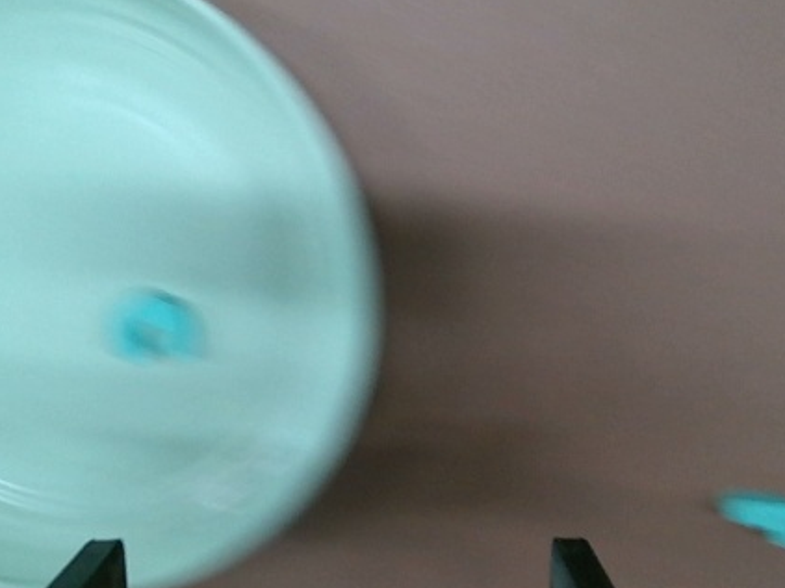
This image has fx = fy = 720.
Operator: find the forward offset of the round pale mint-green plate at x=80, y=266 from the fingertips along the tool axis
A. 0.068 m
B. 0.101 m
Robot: A. 0.068 m
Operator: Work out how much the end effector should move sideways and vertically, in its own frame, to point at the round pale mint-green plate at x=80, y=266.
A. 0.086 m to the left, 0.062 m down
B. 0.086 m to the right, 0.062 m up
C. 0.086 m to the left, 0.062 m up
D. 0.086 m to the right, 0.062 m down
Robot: C. 0.086 m to the left, 0.062 m up
